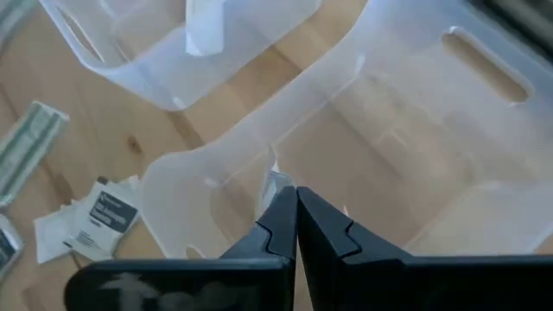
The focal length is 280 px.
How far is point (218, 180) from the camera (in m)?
0.217
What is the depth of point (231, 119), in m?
0.231
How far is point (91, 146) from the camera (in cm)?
23.5
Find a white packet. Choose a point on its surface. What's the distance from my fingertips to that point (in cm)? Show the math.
Where the fingertips would meet: at (302, 202), depth ≈ 10.9 cm
White packet: at (106, 215), depth ≈ 21.5 cm
Forward = object depth - fingertip depth = 21.5 - 10.9 = 10.6 cm
Right of the fingertips ≈ -14.0 cm
Down from the fingertips ≈ 2.9 cm
Total distance = √(forward² + right² + down²) = √(10.6² + (-14.0)² + 2.9²) = 17.8 cm
